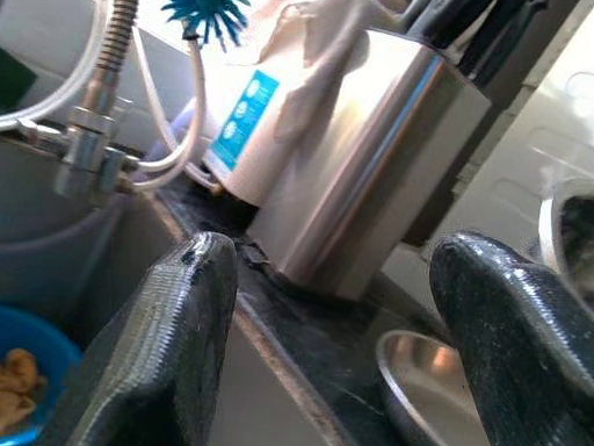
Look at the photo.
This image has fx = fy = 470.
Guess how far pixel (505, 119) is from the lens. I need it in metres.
Somewhere near 0.651 m.
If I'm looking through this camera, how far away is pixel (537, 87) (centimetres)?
The depth is 62.9 cm.
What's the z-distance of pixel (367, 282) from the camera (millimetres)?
Depth: 445 mm.
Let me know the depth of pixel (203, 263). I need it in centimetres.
Pixel (203, 263) sits about 7.7 cm away.
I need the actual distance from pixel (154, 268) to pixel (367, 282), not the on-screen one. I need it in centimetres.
Roughly 38.0 cm.
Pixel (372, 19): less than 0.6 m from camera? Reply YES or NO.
YES
